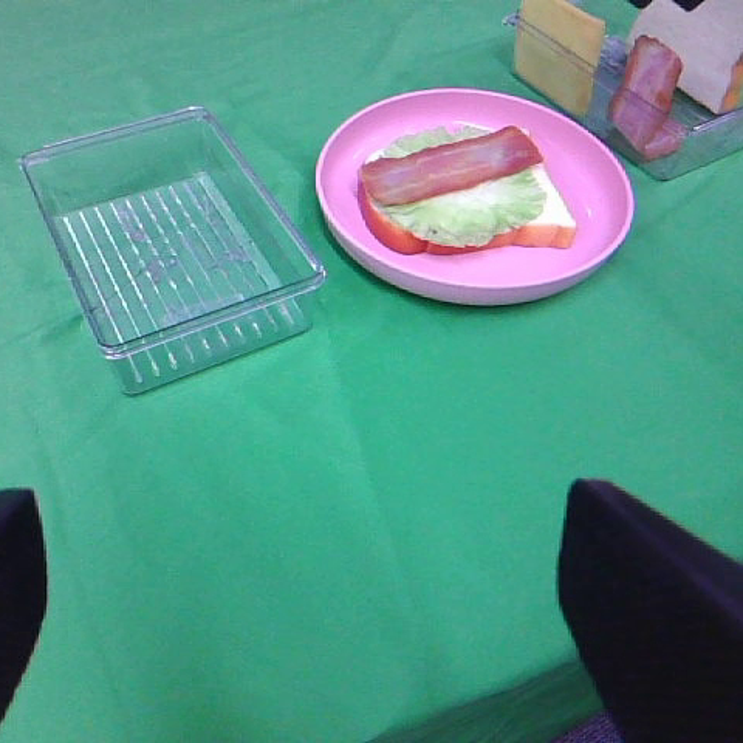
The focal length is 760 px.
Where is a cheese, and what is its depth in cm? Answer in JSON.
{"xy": [559, 39], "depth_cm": 59.2}
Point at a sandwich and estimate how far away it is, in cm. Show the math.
Location: (466, 189)
Endpoints: (358, 196), (552, 183)
Size in the image = sqrt((552 - 358)^2 + (196 - 183)^2) = 194 px
True size ≈ 13.3 cm
Distance = focal length * true size / size in the image = 760 * 13.3 / 194 = 52.1 cm
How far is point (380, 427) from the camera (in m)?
0.43
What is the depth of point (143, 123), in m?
0.53
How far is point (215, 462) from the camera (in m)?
0.41
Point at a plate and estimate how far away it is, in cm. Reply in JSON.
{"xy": [508, 274], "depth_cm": 49.6}
